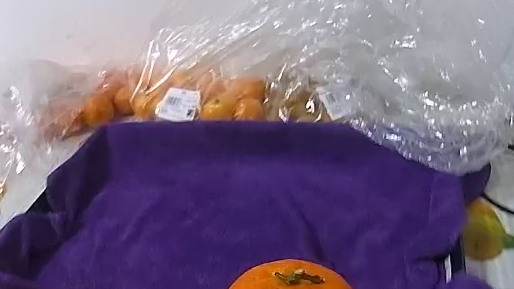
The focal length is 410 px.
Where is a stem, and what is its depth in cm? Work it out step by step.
Location: (297, 278)
Opposite edges: (276, 277), (320, 276)
Apparent size = √((320 - 276)² + (277 - 276)²) = 44 px
Real size ≈ 1.2 cm
Distance = focal length · real size / apparent size = 410 · 1.2 / 44 = 11.2 cm
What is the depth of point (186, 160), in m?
0.369
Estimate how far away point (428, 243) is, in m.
0.244
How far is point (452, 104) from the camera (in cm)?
31.1
